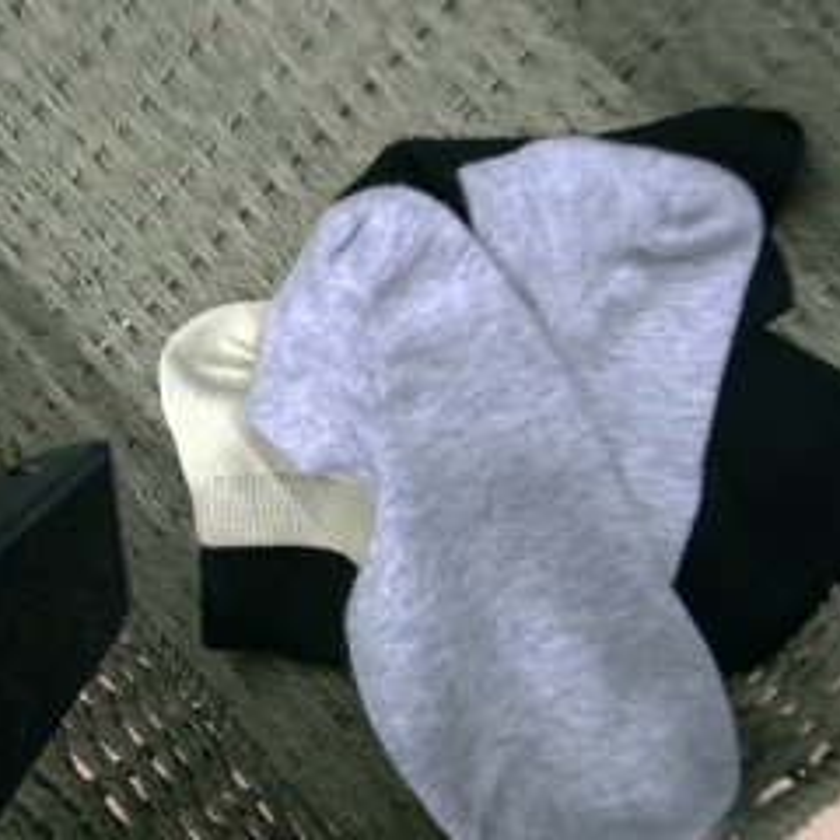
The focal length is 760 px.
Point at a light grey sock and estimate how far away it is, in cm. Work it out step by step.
Position in the image: (537, 673)
Edges: (356, 594), (614, 476)
Span in the image = √((614 − 356)² + (594 − 476)²) = 284 px
Real span ≈ 6.2 cm
Depth = focal length × real span ÷ span in the image = 760 × 6.2 ÷ 284 = 16.6 cm
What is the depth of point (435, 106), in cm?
21.7
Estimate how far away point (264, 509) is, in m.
0.19
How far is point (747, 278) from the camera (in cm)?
17.4
